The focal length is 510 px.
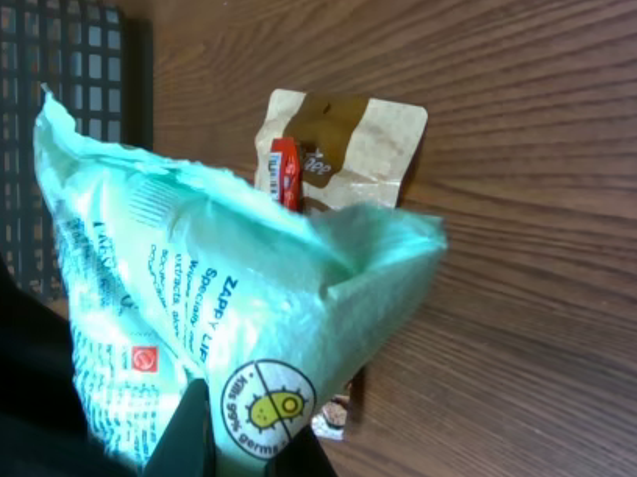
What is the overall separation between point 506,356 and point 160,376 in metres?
0.212

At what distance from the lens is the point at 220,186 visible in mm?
95

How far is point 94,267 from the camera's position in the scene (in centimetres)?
10.5

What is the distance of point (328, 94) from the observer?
35.6 cm

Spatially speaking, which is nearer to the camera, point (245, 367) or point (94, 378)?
point (245, 367)

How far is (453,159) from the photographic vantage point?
284 mm

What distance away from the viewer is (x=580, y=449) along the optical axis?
245 mm

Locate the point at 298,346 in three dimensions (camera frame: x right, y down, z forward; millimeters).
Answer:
(-3, 15, 71)

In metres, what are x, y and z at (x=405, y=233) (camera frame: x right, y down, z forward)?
(0.014, -0.001, 0.088)

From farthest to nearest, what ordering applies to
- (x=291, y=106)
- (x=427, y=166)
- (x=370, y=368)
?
1. (x=291, y=106)
2. (x=370, y=368)
3. (x=427, y=166)

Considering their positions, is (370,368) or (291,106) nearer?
(370,368)

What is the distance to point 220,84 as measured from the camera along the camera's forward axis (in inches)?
18.58

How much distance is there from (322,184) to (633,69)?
0.544ft

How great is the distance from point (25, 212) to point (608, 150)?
1.670 feet

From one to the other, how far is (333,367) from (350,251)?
0.064ft

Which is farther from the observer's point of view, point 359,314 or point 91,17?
point 91,17

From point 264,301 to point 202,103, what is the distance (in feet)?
1.528

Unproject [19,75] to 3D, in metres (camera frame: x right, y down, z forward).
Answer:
(-0.309, -0.169, 0.482)

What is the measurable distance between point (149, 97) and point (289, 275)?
0.579 metres

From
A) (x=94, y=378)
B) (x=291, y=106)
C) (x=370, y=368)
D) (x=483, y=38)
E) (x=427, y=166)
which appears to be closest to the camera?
(x=94, y=378)

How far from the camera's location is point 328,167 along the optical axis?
1.070 ft

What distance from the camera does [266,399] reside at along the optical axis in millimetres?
70

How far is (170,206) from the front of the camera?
92mm
